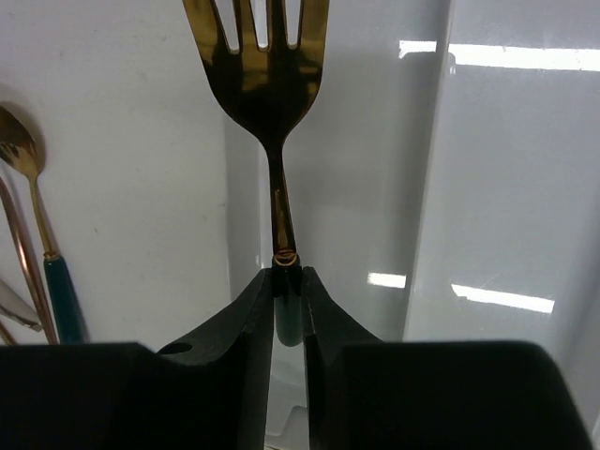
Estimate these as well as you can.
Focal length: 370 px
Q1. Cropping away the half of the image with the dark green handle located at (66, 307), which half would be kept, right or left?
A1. Right

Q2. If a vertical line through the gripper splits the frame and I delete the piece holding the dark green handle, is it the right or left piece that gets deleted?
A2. Left

